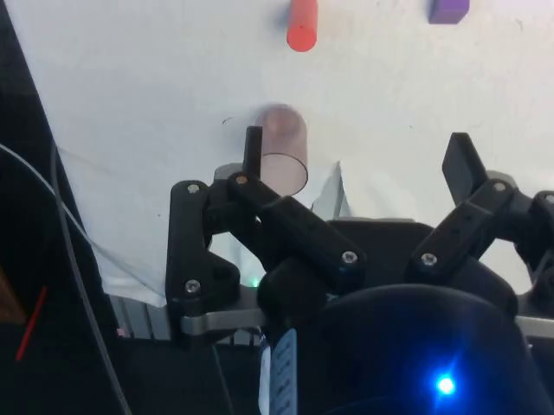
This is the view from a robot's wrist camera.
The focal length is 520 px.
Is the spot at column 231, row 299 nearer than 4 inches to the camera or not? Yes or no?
No.

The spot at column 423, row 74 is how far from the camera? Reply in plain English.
Around 23.3 inches.

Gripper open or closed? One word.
Open

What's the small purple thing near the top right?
a purple block

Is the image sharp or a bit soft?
It's a bit soft and low-res, though the main shapes are still clear.

